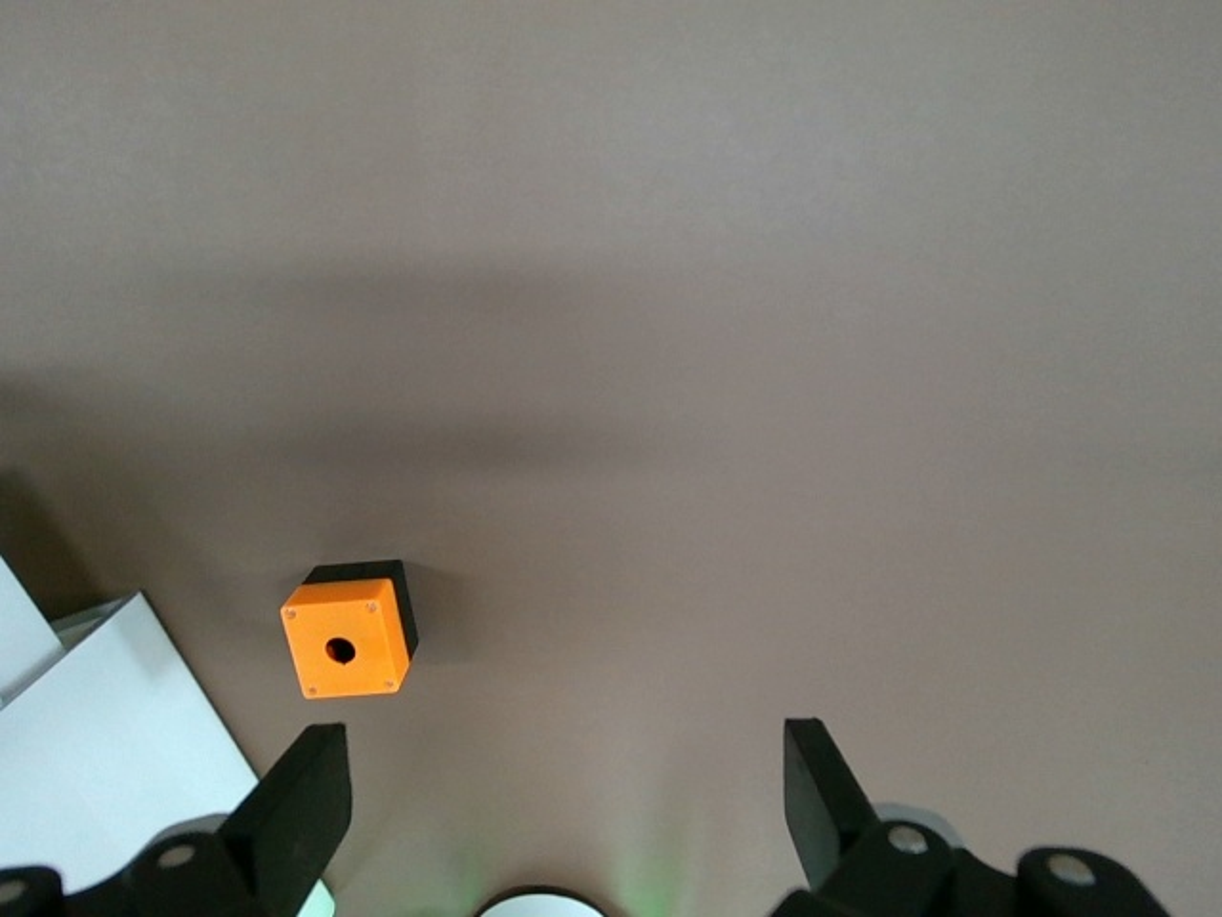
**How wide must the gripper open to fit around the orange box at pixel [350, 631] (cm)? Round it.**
9 centimeters.

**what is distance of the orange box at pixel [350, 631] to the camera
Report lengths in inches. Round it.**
21 inches.

